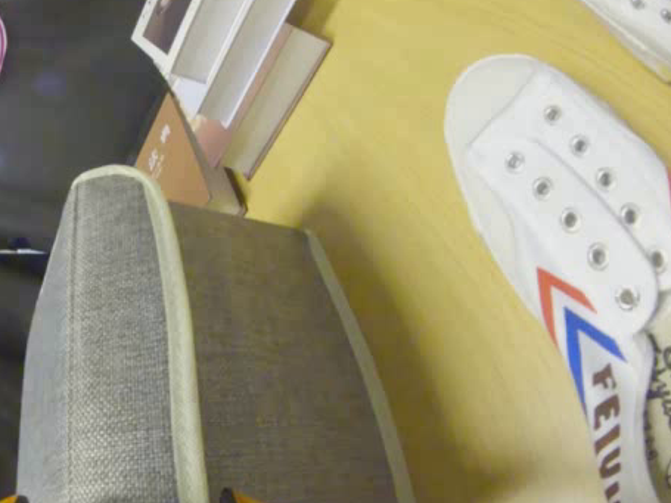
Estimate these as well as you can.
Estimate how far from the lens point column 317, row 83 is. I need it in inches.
Approximately 16.2 inches.

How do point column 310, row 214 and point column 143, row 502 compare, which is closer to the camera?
Point column 143, row 502.

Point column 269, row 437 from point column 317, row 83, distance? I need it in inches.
Approximately 13.3 inches.

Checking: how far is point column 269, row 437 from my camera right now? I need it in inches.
Approximately 7.7 inches.

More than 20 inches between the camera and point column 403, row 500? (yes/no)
No.

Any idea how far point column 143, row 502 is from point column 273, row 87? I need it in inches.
Approximately 15.3 inches.

